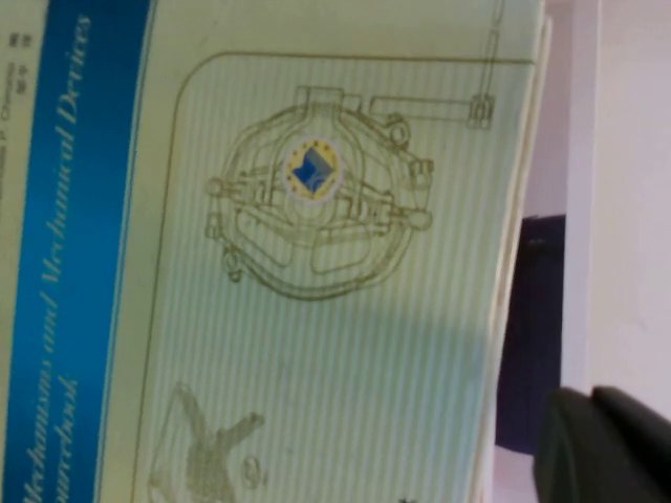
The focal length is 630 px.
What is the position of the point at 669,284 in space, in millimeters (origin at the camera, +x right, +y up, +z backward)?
(128, -7, -245)

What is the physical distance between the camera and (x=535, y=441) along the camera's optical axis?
223 millimetres

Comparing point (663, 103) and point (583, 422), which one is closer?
point (583, 422)

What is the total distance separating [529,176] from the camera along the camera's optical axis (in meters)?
0.220

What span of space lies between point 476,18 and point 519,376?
0.128 m

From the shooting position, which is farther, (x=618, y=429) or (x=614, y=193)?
(x=614, y=193)

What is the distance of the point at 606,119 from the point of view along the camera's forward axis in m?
0.253

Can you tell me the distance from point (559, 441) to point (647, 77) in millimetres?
194

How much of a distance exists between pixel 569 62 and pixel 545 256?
0.066m

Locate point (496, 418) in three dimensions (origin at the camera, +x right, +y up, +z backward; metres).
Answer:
(0.058, -0.055, -0.229)

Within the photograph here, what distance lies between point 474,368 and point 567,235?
0.298ft

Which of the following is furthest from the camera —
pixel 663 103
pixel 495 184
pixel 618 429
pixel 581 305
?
pixel 663 103

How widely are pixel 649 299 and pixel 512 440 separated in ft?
0.259

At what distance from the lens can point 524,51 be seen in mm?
141

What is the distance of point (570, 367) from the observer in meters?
0.218

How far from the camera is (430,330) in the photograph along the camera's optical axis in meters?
0.150

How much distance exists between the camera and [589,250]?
0.213 meters

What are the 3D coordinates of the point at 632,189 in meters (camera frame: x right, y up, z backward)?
(0.117, 0.030, -0.250)

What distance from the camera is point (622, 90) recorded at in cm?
25.1

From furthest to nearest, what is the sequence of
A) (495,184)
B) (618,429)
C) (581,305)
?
(581,305)
(495,184)
(618,429)

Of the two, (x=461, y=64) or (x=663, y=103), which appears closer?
(x=461, y=64)

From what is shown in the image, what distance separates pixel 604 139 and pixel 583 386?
0.330ft

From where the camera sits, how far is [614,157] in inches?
9.93
